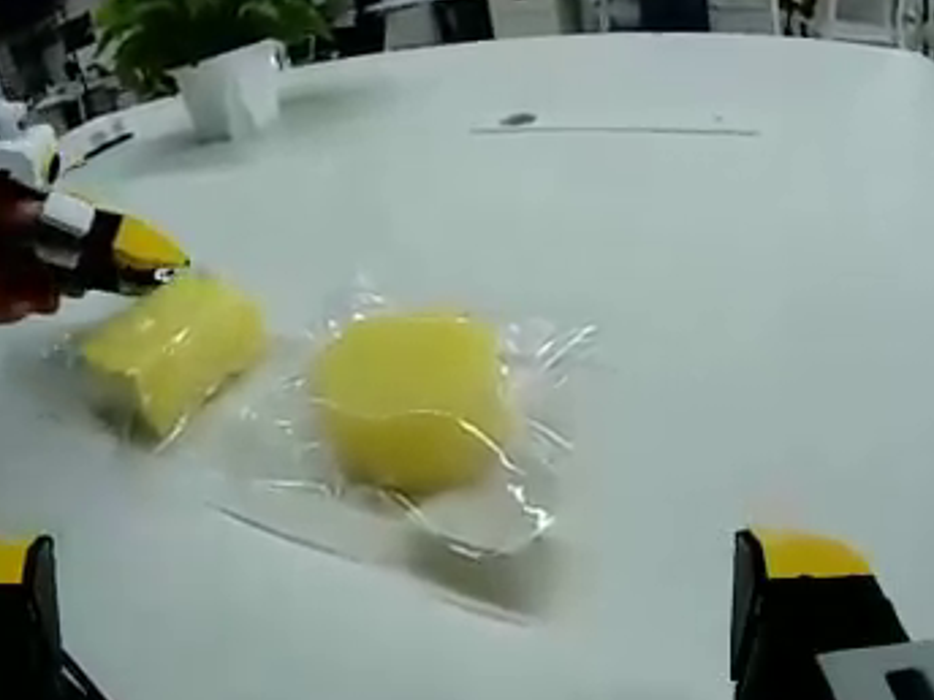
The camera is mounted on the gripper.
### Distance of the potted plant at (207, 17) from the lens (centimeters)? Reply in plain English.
The distance from the camera to the potted plant at (207, 17) is 69.3 cm.

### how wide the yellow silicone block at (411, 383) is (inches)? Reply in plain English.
A grasp on the yellow silicone block at (411, 383) requires a jaw opening of about 2.9 in.

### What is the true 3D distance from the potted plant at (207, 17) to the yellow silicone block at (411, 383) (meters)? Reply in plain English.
The potted plant at (207, 17) and the yellow silicone block at (411, 383) sit about 0.681 m from each other.

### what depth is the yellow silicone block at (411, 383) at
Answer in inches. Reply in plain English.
The depth of the yellow silicone block at (411, 383) is 8.6 in.

